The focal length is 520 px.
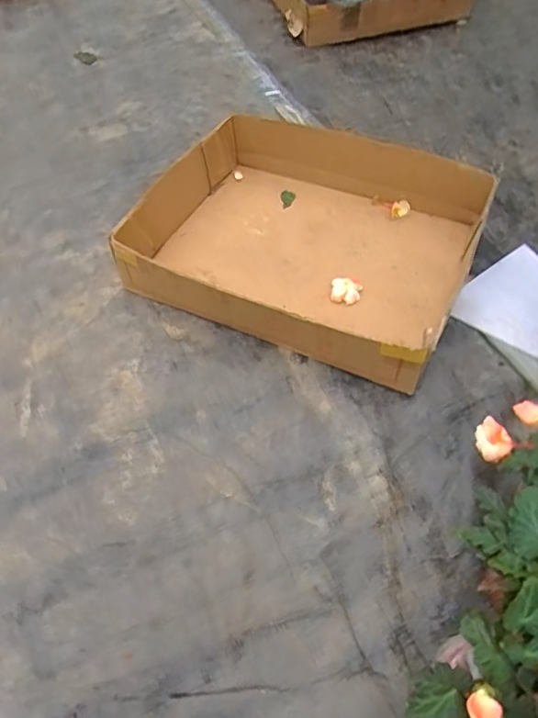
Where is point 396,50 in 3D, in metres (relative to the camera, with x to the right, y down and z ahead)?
(0.360, -0.872, 1.485)

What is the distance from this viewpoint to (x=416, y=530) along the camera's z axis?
711 mm

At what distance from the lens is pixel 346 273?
38.73 inches

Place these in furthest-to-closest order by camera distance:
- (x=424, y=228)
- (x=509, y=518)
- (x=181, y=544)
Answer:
(x=424, y=228) > (x=181, y=544) > (x=509, y=518)

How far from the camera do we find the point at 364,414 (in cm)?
82.5

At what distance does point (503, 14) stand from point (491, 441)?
1.468m

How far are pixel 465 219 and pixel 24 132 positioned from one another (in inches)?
41.61

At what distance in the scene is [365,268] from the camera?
39.06 inches

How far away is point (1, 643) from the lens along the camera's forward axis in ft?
2.086

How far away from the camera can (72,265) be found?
1023 mm

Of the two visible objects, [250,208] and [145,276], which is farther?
[250,208]

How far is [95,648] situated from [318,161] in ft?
3.158

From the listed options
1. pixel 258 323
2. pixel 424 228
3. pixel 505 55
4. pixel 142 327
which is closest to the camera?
pixel 258 323

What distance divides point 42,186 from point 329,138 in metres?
0.657

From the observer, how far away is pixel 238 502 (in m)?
0.747

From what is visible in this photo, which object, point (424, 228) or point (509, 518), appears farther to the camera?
point (424, 228)

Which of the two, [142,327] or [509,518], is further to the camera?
[142,327]

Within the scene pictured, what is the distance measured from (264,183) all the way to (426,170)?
340 millimetres

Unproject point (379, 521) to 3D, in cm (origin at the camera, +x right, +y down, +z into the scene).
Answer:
(15.1, 22.1, 71.5)

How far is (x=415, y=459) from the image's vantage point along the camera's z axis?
2.527 ft

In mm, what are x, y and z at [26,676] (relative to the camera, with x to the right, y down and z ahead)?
(-286, 374, 618)

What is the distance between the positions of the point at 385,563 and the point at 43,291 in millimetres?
777

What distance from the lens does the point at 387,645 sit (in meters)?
0.617
